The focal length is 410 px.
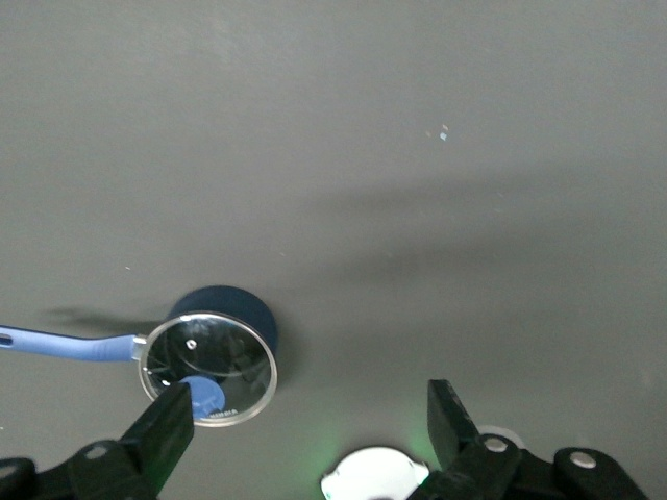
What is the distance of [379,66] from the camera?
46.5cm

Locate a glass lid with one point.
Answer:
[208,359]

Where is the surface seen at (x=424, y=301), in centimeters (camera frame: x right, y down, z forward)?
(12.7, 6.8, 58.3)

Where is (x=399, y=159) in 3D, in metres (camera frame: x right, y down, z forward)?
(0.079, -0.119, 0.506)

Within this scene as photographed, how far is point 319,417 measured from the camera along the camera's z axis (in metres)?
0.654

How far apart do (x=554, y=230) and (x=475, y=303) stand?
0.482ft

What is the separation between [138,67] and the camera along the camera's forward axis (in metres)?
0.456

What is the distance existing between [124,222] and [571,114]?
0.581 m

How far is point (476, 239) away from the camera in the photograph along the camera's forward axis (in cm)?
55.0

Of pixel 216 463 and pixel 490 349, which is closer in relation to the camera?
pixel 490 349

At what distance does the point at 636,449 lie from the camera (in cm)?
70.9

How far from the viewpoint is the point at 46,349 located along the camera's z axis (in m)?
0.485

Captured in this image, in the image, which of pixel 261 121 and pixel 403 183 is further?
pixel 403 183

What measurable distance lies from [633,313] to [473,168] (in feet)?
1.145

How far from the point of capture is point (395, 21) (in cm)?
44.9

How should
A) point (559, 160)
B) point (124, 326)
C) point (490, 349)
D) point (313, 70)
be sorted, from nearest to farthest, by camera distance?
point (313, 70), point (559, 160), point (124, 326), point (490, 349)

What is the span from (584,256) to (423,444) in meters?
0.397

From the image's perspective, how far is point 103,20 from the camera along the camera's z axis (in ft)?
1.436
